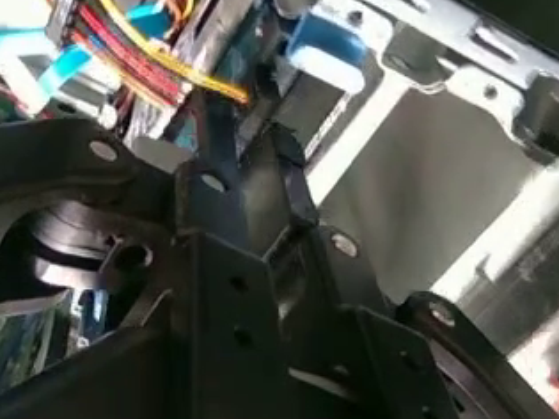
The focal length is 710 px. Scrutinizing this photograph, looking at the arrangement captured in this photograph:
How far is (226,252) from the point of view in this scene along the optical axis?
3.80 inches

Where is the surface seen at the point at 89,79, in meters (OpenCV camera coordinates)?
(-0.085, -0.058, 0.306)

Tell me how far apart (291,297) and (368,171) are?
0.179 metres

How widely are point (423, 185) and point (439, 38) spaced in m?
0.114

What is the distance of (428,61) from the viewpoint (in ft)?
0.535

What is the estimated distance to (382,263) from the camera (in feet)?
0.845

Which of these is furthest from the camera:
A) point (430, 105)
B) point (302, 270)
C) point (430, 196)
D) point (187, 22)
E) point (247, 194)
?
point (430, 105)

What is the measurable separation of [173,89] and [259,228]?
0.040m

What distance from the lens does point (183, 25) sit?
0.206m

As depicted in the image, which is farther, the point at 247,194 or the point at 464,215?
the point at 464,215

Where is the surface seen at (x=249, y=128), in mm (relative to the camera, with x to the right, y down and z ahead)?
(-7, -18, 157)

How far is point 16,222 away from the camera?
9.9 cm

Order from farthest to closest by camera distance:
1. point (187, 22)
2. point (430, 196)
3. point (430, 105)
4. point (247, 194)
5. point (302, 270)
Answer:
point (430, 105) → point (430, 196) → point (187, 22) → point (247, 194) → point (302, 270)

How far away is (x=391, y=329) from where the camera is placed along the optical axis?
0.103 metres

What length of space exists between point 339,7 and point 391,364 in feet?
0.262

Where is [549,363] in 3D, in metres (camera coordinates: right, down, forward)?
(0.161, 0.092, 0.450)

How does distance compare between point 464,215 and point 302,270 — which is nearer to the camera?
point 302,270

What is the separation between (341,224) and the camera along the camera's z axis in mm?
296

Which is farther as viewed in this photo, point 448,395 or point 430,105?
point 430,105

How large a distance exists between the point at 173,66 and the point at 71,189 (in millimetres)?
61

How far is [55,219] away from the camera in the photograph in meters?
0.101

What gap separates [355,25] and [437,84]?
2.6cm

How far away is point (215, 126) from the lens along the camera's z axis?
0.138 meters
